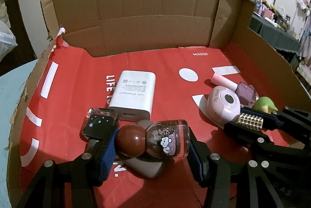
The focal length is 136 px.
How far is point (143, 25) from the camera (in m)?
0.202
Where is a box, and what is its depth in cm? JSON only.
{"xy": [150, 27], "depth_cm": 20.9}
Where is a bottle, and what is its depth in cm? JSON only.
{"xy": [153, 140], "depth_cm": 9.4}
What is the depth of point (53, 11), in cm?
13.5
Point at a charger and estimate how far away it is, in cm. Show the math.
Pixel: (134, 91)
Opposite edges: (113, 93), (153, 98)
Size in the image = sqrt((153 - 113)^2 + (98 - 93)^2) = 40 px
Real size ≈ 4.4 cm
Distance from the camera = focal length * real size / size in the image = 136 * 4.4 / 40 = 15.0 cm
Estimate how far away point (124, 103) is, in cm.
13.5
